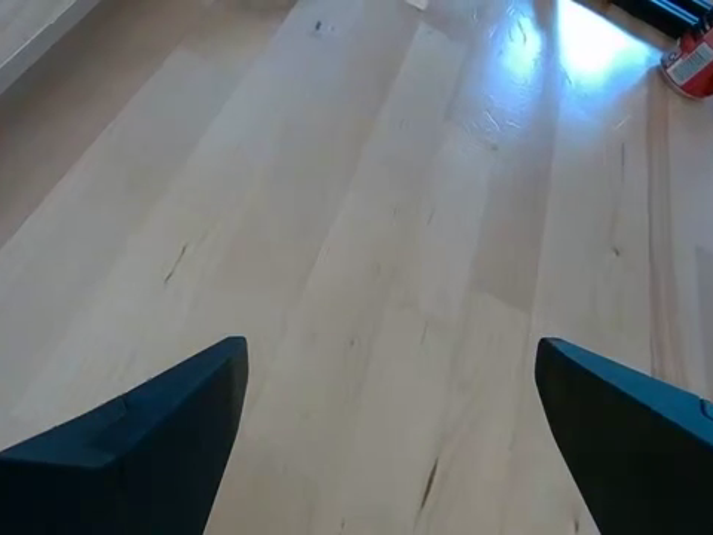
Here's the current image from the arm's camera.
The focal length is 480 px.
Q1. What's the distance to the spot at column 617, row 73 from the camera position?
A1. 0.478 meters.

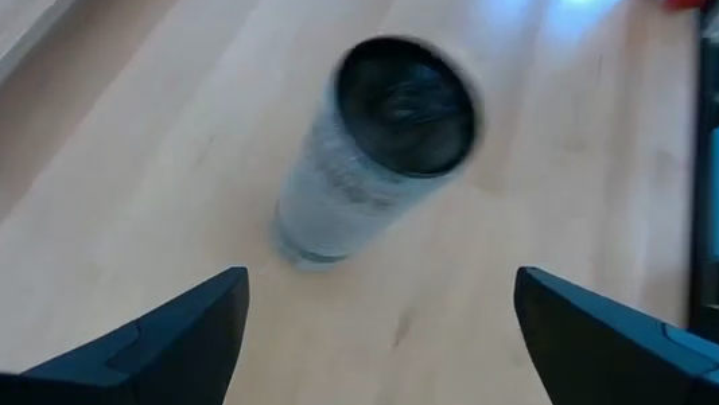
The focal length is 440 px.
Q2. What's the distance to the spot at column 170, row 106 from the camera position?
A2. 0.278 meters.

